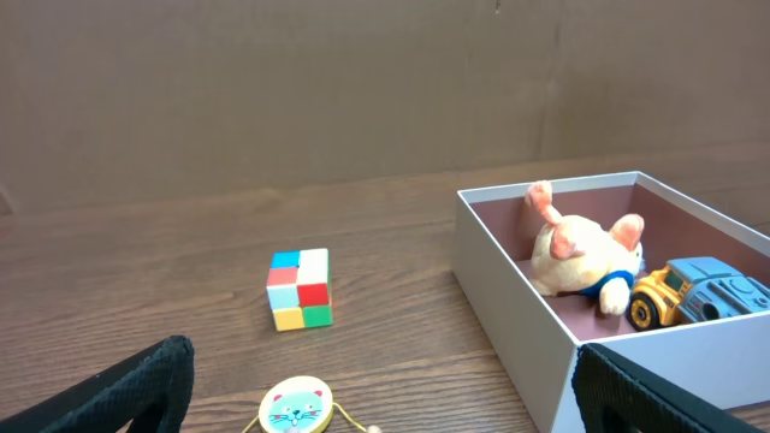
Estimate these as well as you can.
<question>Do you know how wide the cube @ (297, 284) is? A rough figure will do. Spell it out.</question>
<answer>Fifty millimetres.</answer>
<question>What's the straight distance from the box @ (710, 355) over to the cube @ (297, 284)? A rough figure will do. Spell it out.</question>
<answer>Two hundred seventy-four millimetres.</answer>
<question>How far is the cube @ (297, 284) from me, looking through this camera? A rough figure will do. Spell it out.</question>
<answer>Three hundred fifteen millimetres.</answer>
